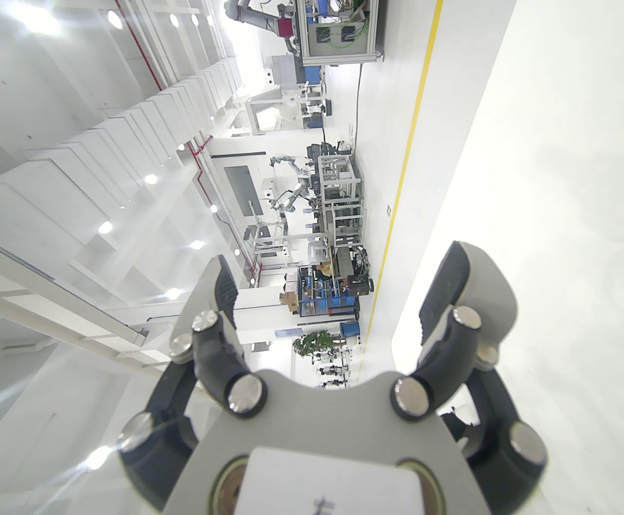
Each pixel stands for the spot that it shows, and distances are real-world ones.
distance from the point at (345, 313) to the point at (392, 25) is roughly 208 inches
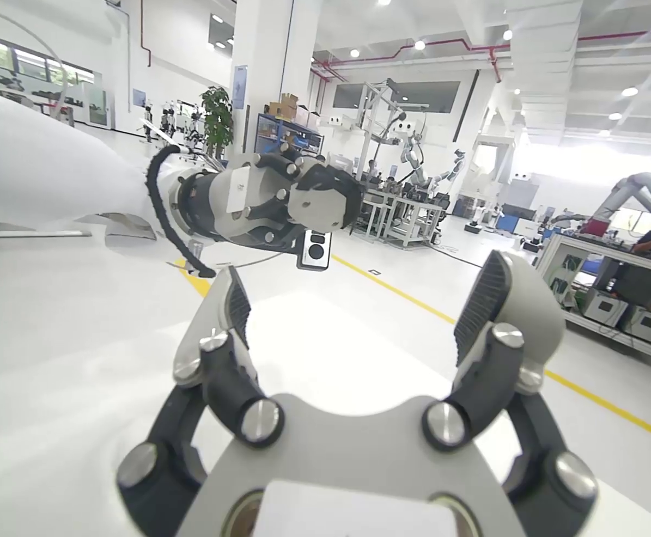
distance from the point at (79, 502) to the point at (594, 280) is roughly 164 inches
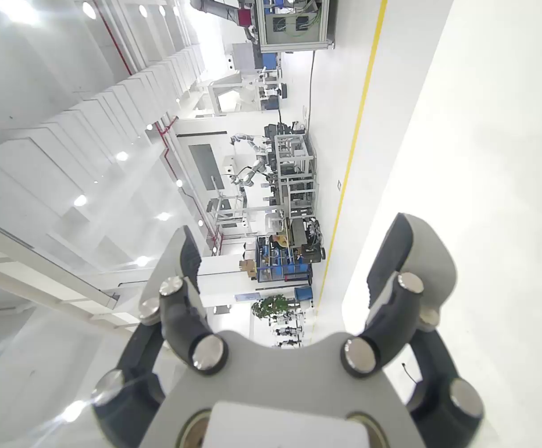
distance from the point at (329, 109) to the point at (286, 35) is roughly 40 inches
